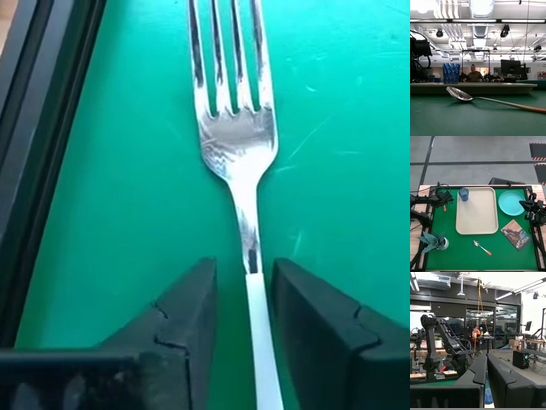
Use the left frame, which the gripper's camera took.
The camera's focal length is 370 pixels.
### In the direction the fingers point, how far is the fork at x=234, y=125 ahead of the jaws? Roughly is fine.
3 centimeters

